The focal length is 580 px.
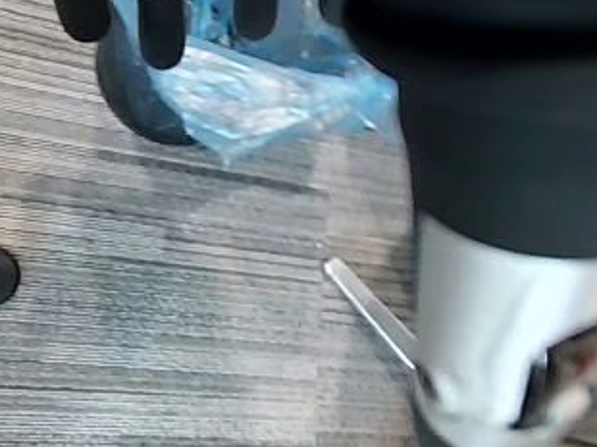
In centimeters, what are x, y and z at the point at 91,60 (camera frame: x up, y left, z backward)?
(16.7, 21.1, -56.4)

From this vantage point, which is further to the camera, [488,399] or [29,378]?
[29,378]

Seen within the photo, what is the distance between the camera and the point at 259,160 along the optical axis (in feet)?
2.13

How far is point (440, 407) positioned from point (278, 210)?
57.5 centimetres

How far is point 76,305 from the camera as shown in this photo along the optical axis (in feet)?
1.79

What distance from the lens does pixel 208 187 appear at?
61.7cm

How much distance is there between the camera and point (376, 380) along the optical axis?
2.264 ft

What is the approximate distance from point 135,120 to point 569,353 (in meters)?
0.53

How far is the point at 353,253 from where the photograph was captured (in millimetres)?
694

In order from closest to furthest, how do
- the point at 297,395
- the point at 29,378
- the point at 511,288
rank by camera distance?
the point at 511,288
the point at 29,378
the point at 297,395

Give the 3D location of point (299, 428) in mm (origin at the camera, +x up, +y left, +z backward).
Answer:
(-213, 1, -645)

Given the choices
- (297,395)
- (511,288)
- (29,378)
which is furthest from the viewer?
(297,395)

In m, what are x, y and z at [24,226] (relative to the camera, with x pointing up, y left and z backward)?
(-0.004, 0.257, -0.525)

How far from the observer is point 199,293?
60.4 cm

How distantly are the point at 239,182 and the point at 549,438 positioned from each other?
56.6cm

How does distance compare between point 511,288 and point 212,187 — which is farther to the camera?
point 212,187

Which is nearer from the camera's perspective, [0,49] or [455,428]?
[455,428]

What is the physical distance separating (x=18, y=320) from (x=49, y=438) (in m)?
0.11

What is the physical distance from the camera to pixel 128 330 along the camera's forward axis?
56.8 cm

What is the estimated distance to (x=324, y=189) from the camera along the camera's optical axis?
0.68m

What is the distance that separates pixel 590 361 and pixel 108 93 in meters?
0.55

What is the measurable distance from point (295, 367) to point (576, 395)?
58.8cm

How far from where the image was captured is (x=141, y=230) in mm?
579
